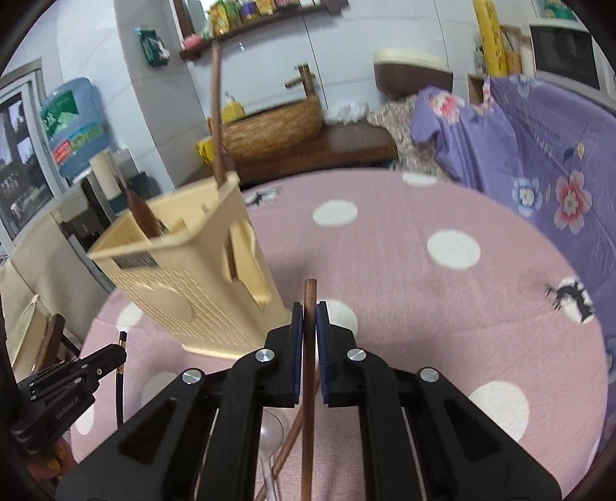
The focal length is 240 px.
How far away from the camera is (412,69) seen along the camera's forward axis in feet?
1.85

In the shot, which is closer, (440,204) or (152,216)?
(152,216)

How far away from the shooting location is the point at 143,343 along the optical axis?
0.25 metres

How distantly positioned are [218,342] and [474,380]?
8.92 inches

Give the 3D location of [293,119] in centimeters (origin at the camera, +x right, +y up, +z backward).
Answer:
(-4.6, 37.8, -61.9)

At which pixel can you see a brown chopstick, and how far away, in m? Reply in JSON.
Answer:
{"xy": [308, 385], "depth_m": 0.106}

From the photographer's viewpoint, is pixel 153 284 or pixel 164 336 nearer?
pixel 153 284

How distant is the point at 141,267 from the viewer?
127 millimetres

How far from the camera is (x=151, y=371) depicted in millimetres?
213

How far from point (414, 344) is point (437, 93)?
0.69m

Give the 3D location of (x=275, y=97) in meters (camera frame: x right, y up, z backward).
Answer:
(-0.147, 0.676, -0.897)

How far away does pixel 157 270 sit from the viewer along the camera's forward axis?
12.6 centimetres

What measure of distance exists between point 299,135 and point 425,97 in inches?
15.75

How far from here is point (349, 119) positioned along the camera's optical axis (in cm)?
85.2

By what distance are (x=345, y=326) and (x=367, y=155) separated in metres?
0.51

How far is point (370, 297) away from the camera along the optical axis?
23.4 centimetres

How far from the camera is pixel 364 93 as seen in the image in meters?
0.84

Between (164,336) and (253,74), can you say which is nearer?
(164,336)
